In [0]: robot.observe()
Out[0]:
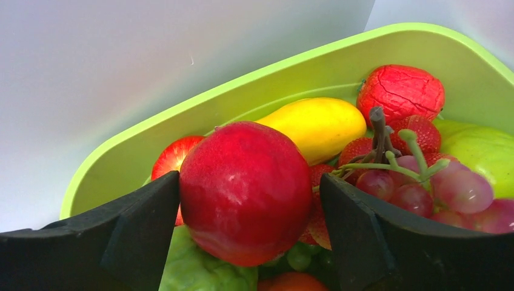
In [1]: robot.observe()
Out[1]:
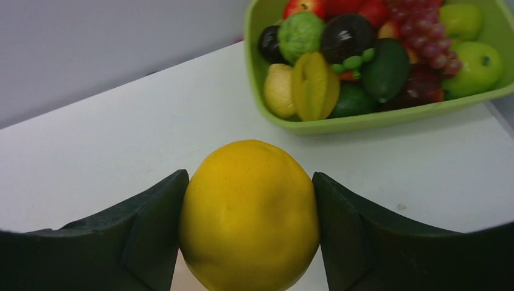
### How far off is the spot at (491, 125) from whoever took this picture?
about 37.3cm

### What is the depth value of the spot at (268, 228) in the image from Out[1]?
about 10.5cm

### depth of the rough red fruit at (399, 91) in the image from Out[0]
about 21.4cm

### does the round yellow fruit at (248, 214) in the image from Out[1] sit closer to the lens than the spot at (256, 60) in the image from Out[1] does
yes

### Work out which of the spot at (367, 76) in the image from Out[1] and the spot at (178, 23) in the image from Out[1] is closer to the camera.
the spot at (367, 76) in the image from Out[1]

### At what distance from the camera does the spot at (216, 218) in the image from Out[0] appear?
about 11.5cm

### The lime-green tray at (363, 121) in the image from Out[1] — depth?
about 33.4cm

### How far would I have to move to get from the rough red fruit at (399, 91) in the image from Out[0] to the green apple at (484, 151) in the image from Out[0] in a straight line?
about 7.2cm

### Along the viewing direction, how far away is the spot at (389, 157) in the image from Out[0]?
about 13.4cm

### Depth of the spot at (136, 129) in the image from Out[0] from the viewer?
about 20.4cm

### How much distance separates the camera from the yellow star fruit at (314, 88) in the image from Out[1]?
about 33.6cm

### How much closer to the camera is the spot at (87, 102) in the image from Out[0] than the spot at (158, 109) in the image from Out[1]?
31.8cm

